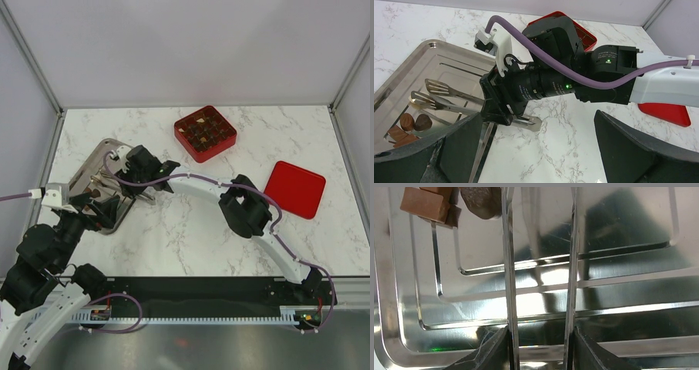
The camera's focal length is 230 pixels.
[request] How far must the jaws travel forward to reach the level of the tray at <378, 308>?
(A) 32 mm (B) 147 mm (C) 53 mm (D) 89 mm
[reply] C
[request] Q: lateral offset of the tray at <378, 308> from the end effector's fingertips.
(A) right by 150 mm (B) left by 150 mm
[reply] B
